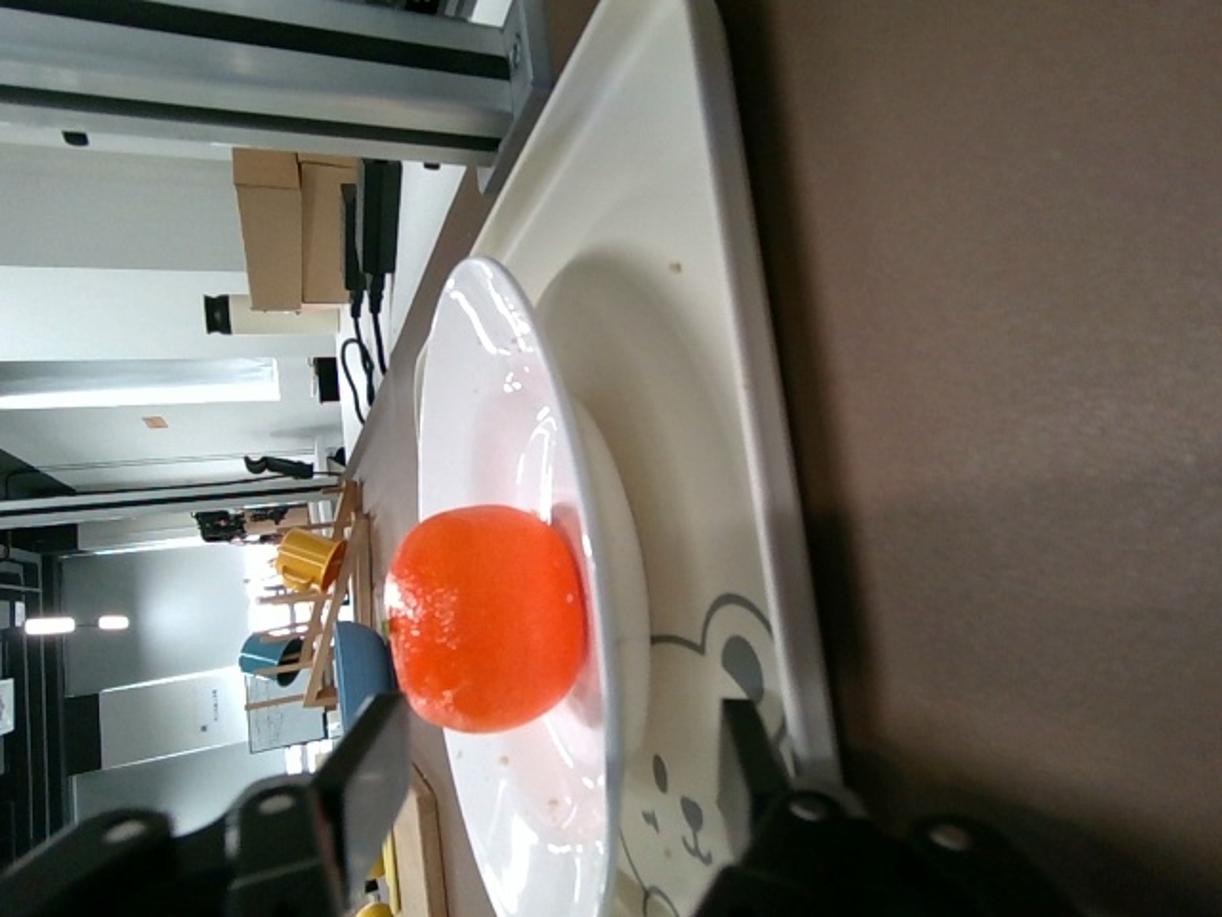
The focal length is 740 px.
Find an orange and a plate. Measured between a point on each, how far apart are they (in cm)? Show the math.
Orange: pixel (485, 610), depth ~ 21.3 cm
Plate: pixel (506, 440), depth ~ 26.9 cm
Offset across the image ~ 5.1 cm
Depth offset = 26.9 - 21.3 = 5.6 cm
Total distance = sqrt(offset across the image**2 + depth offset**2) = sqrt(5.1**2 + 5.6**2) = 7.6 cm
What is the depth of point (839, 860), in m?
0.10
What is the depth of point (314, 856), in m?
0.10
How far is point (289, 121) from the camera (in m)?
0.25
